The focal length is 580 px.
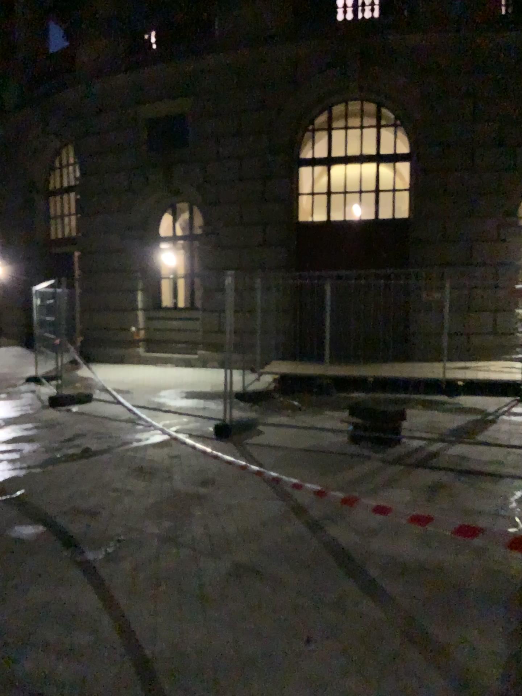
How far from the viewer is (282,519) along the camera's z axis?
413 centimetres

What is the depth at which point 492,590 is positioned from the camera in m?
3.13

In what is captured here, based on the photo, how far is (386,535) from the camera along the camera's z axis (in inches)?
154

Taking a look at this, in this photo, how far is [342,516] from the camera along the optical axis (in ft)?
13.9

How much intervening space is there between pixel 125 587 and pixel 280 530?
1217 mm

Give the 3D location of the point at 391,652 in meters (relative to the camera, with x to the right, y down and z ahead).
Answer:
(0.57, 1.35, 2.52)

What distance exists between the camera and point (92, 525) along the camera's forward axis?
3.92m

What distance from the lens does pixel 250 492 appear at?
4.81m

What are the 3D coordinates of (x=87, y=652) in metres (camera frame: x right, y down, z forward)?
(-0.73, 1.32, 2.46)

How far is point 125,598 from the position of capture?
292 centimetres

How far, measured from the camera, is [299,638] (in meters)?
2.61

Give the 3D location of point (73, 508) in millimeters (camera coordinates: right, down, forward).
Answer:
(-1355, 1221, 4234)

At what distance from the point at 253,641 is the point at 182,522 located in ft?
4.99

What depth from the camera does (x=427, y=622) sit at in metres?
2.76
